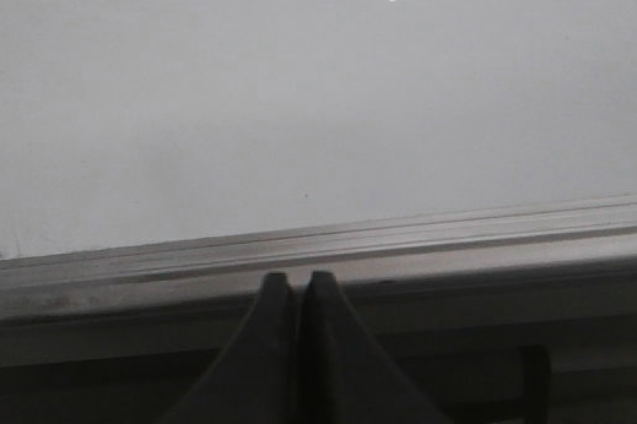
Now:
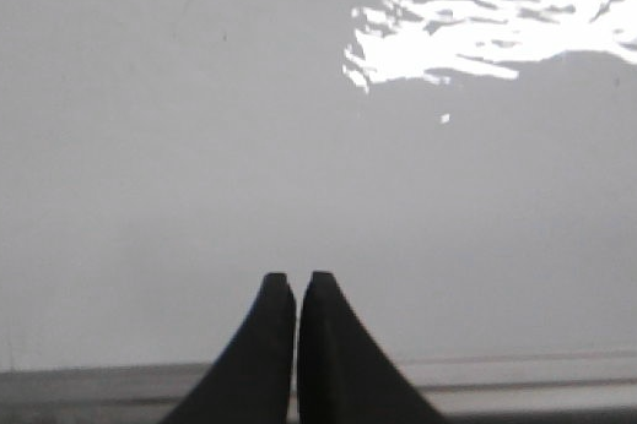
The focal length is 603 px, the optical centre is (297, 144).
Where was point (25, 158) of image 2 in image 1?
[6, 41]
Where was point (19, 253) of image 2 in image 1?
[13, 140]
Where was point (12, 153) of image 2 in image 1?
out of view
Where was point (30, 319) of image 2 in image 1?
[32, 206]
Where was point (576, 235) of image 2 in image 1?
[606, 79]
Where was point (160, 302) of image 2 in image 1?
[165, 180]
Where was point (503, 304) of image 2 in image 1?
[527, 157]
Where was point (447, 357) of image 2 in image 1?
[468, 215]
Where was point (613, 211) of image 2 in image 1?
out of view
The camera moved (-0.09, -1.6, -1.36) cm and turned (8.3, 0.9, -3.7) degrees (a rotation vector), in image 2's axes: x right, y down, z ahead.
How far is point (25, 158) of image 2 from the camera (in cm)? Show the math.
Match in image 1: (6, 41)
Lens distortion: small
Without the rotation = (6, 41) rotated by (-8.3, -0.9, 3.7) degrees = (3, 110)
Shift in y = 110 - 158 = -48 px
Pixels from centre = 110 - 144 = -34 px
Depth = (focal length * move down - pixels from centre * move ahead) / shift = (603 * (-1.6) - (-34) * (-1.36)) / (-48) = (-964.8 - 46.24) / (-48) = -1011.04 / (-48) = 21.1 cm
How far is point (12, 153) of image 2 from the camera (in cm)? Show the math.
Match in image 1: out of view, so can't triangulate
Estimated depth: about 22.1 cm
